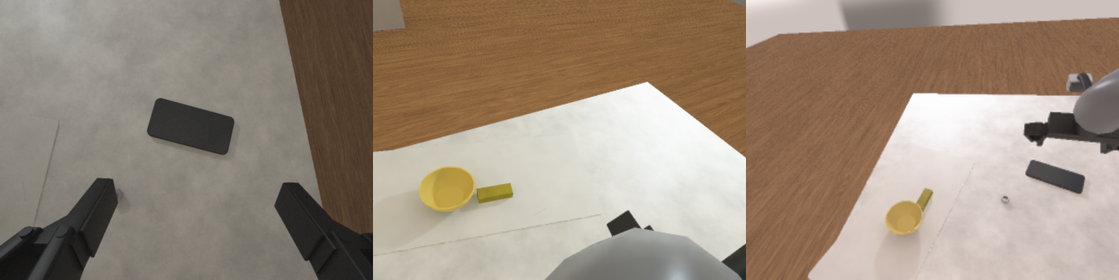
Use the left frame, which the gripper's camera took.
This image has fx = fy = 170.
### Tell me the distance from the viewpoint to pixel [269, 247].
~11.4 inches

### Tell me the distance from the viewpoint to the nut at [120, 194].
~10.8 inches

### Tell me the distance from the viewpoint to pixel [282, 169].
~12.0 inches

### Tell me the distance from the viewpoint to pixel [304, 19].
~42.2 inches

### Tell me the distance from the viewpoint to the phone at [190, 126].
~11.7 inches

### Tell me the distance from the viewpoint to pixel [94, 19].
~12.5 inches

